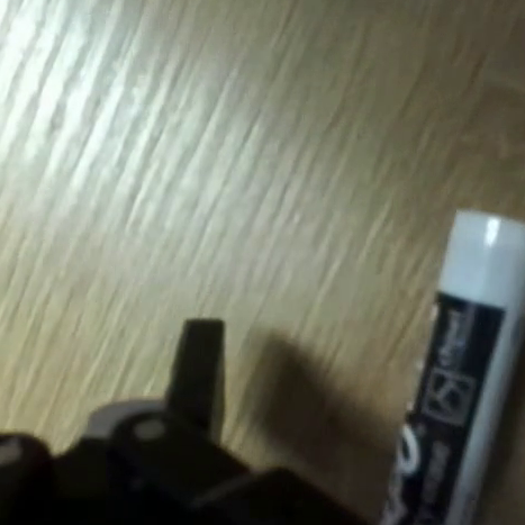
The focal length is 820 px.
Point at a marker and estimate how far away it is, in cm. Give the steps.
Location: (495, 260)
Endpoints: (422, 371), (506, 394)
Size in pixels = √((506 - 422)² + (394 - 371)²) = 87 px
Actual size ≈ 1.8 cm
Depth = focal length × actual size / size in pixels = 820 × 1.8 / 87 = 17.0 cm
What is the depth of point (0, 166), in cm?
18.8
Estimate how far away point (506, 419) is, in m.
0.17
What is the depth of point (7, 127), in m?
0.19
